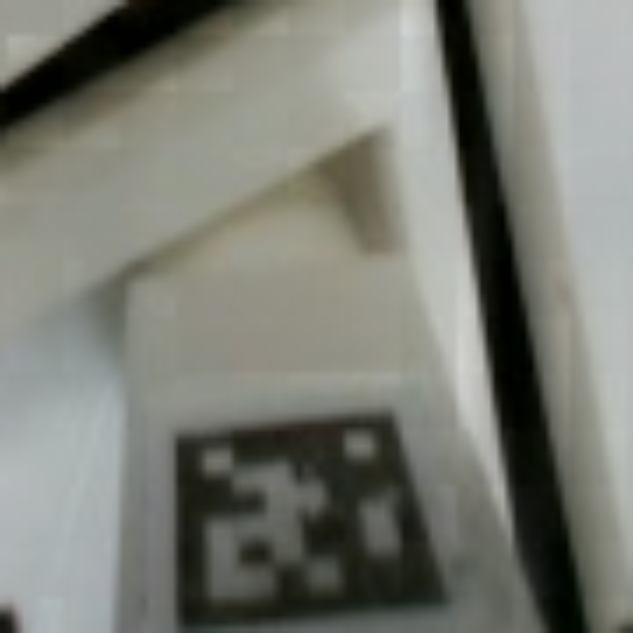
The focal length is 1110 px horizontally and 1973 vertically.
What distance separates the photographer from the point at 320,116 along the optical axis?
11.3cm

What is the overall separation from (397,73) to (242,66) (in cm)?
1.6

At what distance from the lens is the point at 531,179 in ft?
0.407

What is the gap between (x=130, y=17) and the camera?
13.0 cm

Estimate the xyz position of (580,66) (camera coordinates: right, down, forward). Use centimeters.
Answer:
(2.8, -1.5, 11.8)

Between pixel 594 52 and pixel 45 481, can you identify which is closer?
pixel 594 52

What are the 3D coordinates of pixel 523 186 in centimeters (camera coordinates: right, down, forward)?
(2.3, -0.8, 12.6)

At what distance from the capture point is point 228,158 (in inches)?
4.43

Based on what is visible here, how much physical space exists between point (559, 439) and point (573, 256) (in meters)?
0.019

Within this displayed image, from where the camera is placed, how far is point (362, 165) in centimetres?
12.3

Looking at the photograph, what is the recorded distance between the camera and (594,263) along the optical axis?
0.122 meters

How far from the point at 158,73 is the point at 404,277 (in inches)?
1.14

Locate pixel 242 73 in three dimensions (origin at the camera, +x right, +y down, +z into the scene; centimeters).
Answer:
(-0.8, -1.4, 11.3)

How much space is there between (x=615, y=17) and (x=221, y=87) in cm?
4.1

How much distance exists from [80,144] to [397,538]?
1.82 inches

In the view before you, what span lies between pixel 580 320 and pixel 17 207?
6.1cm

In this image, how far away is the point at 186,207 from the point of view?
11.3cm

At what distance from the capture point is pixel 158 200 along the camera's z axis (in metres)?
0.113

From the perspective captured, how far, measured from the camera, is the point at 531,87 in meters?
0.119

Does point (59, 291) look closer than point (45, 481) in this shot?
Yes
